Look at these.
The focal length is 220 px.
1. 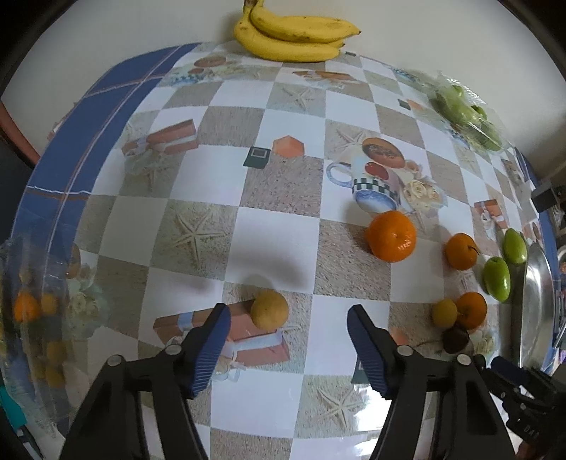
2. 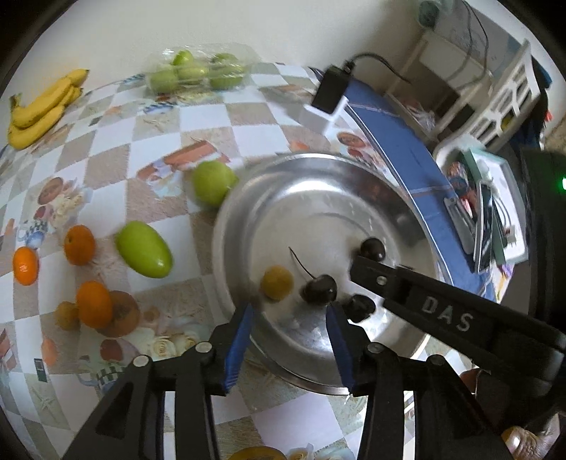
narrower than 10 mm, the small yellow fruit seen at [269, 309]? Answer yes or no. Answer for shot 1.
No.

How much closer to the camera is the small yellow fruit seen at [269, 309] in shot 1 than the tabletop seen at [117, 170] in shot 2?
44 mm.

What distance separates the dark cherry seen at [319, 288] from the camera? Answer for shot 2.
About 173 mm.

